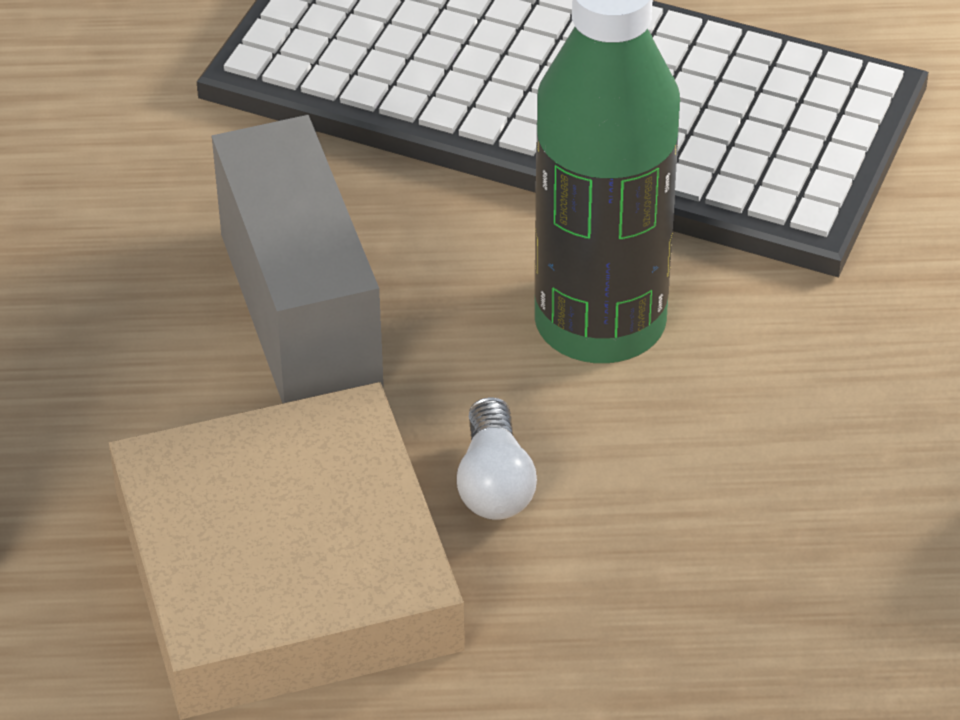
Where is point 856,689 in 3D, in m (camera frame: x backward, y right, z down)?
(-1.060, 0.140, 0.122)

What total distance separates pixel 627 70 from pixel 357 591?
8.65 inches

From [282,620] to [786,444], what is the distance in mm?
227

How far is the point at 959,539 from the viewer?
1.109 meters

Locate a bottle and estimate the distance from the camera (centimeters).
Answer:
[605,186], 110.2 centimeters

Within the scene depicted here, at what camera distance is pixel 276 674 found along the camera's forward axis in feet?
3.440

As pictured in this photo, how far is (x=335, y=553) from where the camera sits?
3.498 feet

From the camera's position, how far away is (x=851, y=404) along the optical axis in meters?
1.158

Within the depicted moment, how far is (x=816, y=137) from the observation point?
4.089ft

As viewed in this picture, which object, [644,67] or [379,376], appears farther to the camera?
[379,376]

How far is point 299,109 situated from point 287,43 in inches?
1.58

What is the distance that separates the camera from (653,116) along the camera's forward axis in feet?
3.567

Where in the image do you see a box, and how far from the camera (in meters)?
(285, 549), 1.068 meters

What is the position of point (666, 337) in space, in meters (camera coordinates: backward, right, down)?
(-1.184, 0.077, -0.009)

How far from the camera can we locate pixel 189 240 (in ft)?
4.019

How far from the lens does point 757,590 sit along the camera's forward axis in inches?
43.00

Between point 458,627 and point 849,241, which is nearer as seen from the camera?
point 458,627

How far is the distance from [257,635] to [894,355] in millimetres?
304

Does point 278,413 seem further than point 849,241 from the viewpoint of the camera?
No
